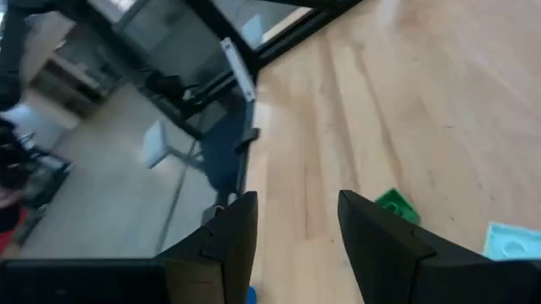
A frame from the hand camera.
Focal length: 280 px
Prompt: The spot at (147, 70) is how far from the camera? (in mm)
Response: 728 mm

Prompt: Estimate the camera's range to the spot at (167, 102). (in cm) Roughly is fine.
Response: 76 cm

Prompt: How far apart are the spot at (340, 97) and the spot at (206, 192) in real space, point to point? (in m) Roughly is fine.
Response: 1.78 m

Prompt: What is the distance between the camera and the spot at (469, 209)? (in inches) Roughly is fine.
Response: 9 in

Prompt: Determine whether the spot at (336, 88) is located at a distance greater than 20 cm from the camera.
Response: yes

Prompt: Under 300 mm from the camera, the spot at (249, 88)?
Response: no

